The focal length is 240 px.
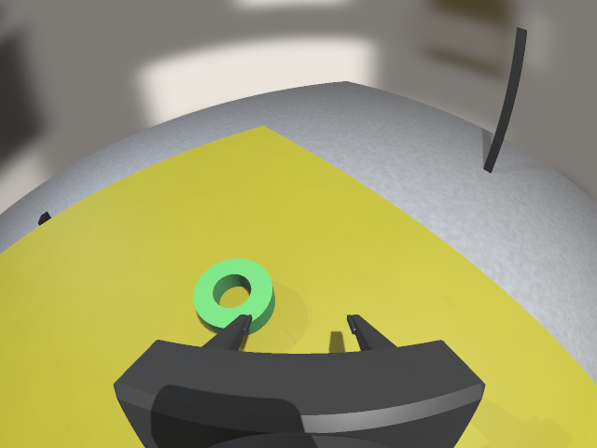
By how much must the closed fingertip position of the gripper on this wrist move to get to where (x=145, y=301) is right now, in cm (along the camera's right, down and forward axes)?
(-14.8, 1.2, 4.3)

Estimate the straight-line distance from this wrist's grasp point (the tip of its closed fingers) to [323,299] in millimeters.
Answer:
49

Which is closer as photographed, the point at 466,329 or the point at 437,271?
the point at 466,329

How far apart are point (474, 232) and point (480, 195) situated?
22.76 inches

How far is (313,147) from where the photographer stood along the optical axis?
2388 millimetres

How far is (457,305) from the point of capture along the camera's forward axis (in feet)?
0.585

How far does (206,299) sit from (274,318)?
2.22 inches

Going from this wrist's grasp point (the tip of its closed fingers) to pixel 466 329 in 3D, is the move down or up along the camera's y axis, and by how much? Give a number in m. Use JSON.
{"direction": "down", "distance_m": 0.028}

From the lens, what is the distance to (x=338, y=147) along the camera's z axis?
7.794ft

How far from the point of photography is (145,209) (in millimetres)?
300

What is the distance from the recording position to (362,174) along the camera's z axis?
6.497ft

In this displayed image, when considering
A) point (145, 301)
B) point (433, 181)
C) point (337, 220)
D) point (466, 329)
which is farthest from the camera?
point (433, 181)

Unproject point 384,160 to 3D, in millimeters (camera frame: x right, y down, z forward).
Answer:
(816, -604, 2162)

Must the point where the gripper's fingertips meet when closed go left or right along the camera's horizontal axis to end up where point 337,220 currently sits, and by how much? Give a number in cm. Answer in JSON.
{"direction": "right", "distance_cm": 4.2}

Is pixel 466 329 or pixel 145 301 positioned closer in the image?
pixel 466 329

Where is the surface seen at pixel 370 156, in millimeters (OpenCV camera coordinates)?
(694, -649, 2217)

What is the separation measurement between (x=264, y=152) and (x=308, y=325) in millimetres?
302

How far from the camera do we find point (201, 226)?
269 millimetres

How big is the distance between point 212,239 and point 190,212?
0.212ft

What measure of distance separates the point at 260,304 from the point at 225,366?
0.378ft

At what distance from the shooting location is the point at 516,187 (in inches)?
72.56

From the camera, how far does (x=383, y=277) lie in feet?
0.683

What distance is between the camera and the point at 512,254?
1.244 meters

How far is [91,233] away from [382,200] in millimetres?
409

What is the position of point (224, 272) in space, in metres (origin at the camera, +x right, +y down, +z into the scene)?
(-0.063, 0.041, 0.197)

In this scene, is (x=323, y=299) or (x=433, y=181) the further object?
(x=433, y=181)

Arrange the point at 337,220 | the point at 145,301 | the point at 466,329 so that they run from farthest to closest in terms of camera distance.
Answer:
1. the point at 337,220
2. the point at 145,301
3. the point at 466,329
